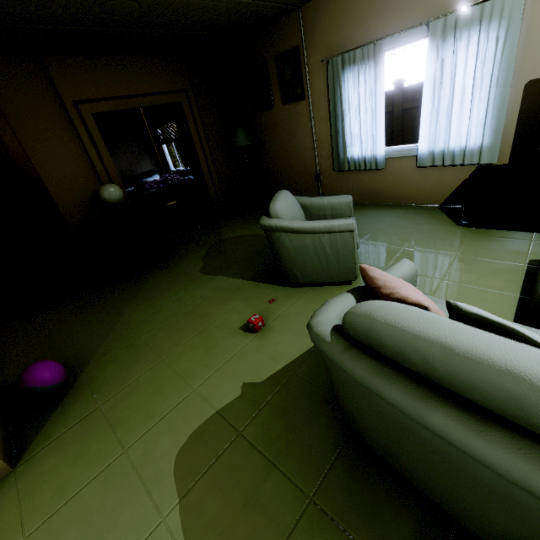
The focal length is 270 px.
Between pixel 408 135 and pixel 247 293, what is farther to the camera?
pixel 408 135

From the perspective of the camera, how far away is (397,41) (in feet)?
10.8

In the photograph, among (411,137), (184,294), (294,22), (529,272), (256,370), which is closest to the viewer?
(256,370)

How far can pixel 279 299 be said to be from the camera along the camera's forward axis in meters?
2.62

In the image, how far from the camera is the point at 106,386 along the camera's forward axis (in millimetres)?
2098

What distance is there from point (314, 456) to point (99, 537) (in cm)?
107

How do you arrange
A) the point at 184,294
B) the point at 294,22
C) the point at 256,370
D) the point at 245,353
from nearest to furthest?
the point at 256,370 → the point at 245,353 → the point at 184,294 → the point at 294,22

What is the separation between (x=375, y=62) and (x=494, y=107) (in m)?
1.50

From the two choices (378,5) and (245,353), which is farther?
(378,5)

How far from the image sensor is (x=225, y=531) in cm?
119

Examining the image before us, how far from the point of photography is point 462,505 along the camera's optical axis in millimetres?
923

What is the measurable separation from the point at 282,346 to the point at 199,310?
1069mm

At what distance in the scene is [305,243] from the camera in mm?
2418

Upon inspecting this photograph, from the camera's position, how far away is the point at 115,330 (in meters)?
2.75

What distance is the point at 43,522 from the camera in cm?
137

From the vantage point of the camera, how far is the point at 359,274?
273 centimetres

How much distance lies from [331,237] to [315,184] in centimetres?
306

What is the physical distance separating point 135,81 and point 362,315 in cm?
504

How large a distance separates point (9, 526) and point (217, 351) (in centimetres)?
137

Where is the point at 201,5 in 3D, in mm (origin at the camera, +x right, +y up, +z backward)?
(-788, 3031, -3094)

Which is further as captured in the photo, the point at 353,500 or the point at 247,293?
the point at 247,293

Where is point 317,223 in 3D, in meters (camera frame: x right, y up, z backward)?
(0.41, 0.40, -2.29)

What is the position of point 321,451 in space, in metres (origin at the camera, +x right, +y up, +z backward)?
(0.27, -0.94, -1.39)
